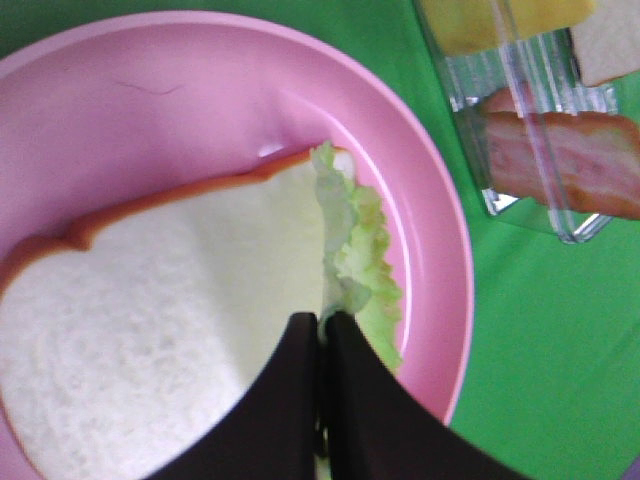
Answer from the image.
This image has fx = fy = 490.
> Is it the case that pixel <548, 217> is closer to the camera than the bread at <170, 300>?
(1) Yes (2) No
(2)
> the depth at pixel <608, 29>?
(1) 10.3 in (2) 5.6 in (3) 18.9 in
(1)
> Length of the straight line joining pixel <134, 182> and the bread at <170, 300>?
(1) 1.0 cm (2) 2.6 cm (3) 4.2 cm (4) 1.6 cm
(3)
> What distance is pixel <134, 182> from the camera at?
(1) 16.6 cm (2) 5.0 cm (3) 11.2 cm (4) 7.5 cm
(1)
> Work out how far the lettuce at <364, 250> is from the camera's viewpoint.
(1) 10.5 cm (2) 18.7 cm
(2)
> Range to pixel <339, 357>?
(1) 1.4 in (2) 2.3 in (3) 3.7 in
(3)
